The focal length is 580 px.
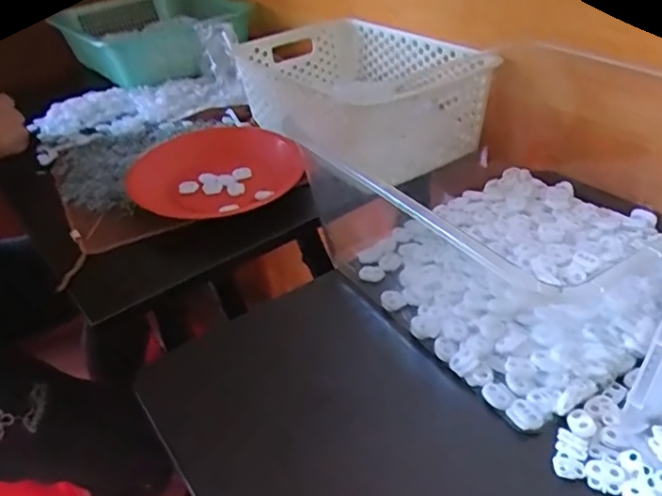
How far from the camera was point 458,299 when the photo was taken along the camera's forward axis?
1.543 ft

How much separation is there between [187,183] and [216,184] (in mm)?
34

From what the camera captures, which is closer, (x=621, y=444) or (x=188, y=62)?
(x=621, y=444)

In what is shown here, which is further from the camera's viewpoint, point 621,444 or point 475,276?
point 475,276

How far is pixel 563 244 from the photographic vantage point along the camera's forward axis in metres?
0.504

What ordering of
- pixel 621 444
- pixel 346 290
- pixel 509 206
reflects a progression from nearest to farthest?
1. pixel 621 444
2. pixel 346 290
3. pixel 509 206

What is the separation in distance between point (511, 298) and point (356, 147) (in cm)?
27.0

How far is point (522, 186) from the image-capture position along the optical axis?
612 millimetres

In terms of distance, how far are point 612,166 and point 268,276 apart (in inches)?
15.96

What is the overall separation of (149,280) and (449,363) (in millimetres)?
270

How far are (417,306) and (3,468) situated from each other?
0.573m

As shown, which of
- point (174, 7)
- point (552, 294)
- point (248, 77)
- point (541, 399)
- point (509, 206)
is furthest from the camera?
point (174, 7)

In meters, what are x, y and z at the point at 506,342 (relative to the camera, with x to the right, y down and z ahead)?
(0.132, 0.071, 0.434)

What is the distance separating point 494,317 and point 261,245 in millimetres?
258

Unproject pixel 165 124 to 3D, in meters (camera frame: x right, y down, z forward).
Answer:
(-0.262, -0.197, 0.917)

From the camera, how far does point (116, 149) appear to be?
0.841 meters

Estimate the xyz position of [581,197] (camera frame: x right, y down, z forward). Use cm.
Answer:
(25.2, -5.1, 57.9)

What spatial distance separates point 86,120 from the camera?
99.2 cm

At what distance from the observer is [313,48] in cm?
87.5

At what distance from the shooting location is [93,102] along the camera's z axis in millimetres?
1002

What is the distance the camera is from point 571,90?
2.030ft

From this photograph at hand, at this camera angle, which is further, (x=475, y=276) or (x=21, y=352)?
(x=21, y=352)

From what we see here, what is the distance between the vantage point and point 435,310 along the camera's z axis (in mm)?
470
